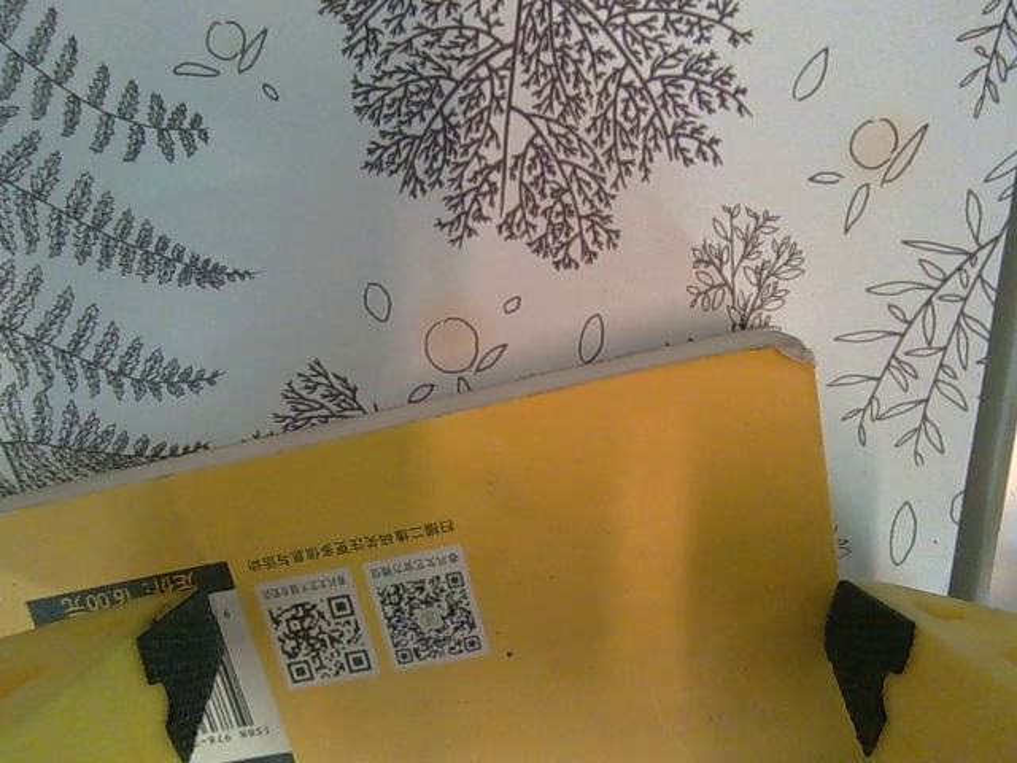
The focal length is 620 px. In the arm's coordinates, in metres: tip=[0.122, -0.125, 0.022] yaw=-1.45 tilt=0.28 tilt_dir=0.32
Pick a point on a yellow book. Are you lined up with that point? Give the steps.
Yellow book: at (556, 509)
Where the gripper would land: (521, 617)
Offset right in the picture ≈ 0.005 m
Offset up in the picture ≈ 0.019 m
Picture right, in the arm's axes = (cos(yaw), sin(yaw)) = (cos(-1.45), sin(-1.45)) = (0.121, -0.993)
Picture up, in the arm's axes = (-sin(yaw), cos(yaw)) = (0.993, 0.121)
Move = offset right · picture right + offset up · picture up = 0.005 · (0.121, -0.993) + 0.019 · (0.993, 0.121) = (0.019, -0.003) m
Goal = tip + move = (0.122, -0.125) + (0.019, -0.003) = (0.141, -0.128) m
Length of the move = √(0.019² + (-0.003)²) = 0.019 m
Lined up (within 0.02 m)? 0.019 < 0.02, so yes
